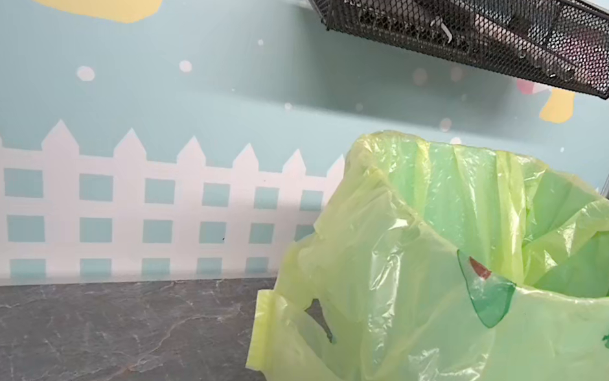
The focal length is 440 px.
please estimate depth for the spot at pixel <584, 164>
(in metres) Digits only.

0.726

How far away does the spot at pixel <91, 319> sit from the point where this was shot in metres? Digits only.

0.514

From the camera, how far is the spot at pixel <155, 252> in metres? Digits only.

0.617

